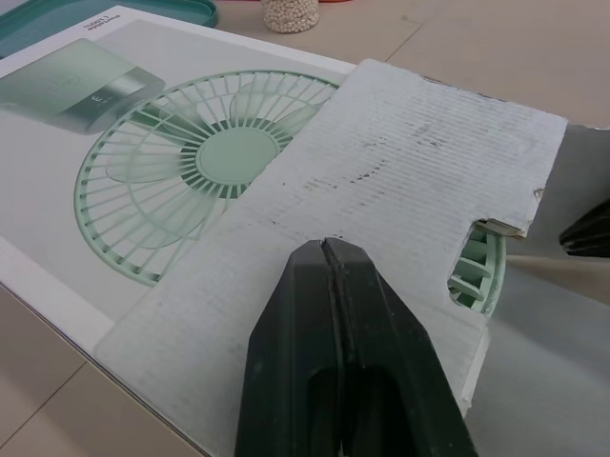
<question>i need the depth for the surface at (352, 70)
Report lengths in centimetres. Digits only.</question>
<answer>16.4</answer>
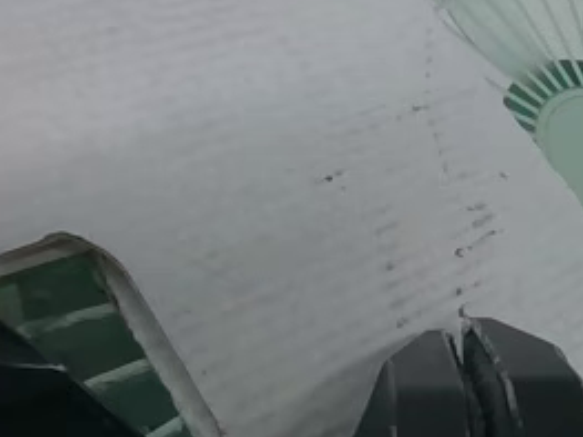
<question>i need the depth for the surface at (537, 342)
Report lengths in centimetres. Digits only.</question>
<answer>9.8</answer>
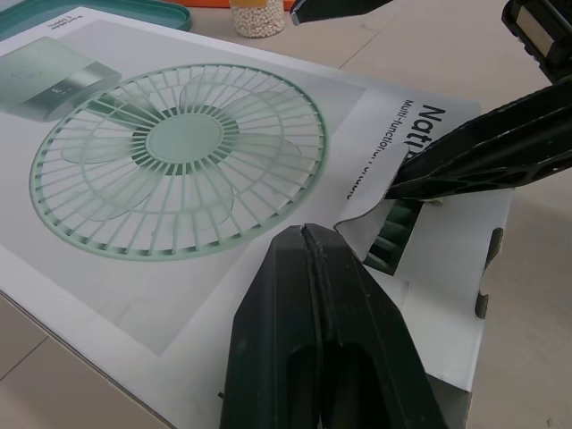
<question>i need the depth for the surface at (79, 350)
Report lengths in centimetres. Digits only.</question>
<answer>8.7</answer>
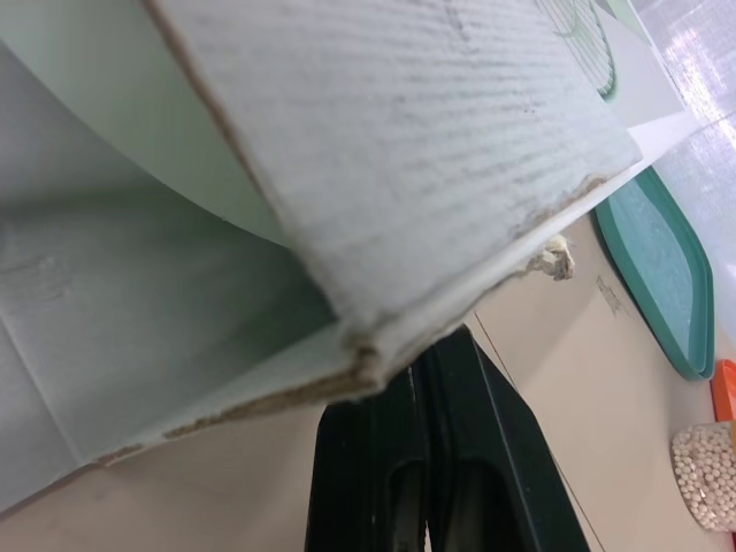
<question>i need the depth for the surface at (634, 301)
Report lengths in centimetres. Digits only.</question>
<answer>34.6</answer>
